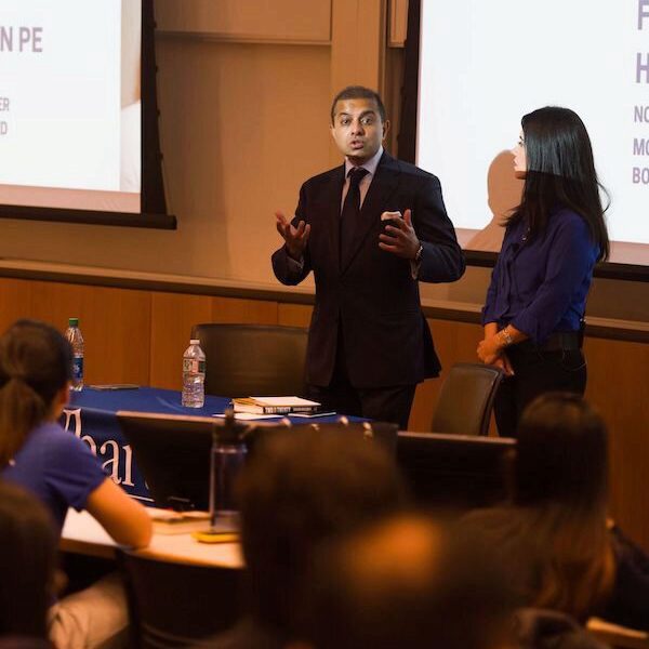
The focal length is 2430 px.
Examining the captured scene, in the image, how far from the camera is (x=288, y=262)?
26.8 feet

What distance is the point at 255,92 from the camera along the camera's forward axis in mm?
11528

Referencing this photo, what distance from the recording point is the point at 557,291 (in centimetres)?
789

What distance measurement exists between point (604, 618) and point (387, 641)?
2.09 m

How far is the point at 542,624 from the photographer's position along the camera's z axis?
11.4ft

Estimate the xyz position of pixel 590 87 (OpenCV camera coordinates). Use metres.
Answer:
(1.04, -0.93, 9.57)

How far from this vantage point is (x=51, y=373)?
497 cm

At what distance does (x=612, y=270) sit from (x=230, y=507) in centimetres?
470

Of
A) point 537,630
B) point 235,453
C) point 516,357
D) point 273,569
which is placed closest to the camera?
point 273,569

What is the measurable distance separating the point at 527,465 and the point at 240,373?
456 centimetres

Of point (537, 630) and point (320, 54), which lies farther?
point (320, 54)

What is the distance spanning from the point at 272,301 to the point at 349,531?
338 inches

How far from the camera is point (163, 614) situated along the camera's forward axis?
449 centimetres

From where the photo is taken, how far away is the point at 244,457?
15.4ft

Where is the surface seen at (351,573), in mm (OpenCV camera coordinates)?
(25, 234, 2288)

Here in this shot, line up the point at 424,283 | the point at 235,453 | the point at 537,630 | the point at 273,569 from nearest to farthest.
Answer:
the point at 273,569 → the point at 537,630 → the point at 235,453 → the point at 424,283

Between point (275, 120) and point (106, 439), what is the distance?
4236 millimetres

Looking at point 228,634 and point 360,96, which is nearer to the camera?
point 228,634

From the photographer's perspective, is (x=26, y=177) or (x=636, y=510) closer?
(x=636, y=510)

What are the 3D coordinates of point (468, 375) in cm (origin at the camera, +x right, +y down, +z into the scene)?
(44, 16, 748)

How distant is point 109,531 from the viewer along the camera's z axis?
4.79 meters

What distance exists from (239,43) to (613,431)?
3003 mm

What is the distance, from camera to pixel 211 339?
879 cm
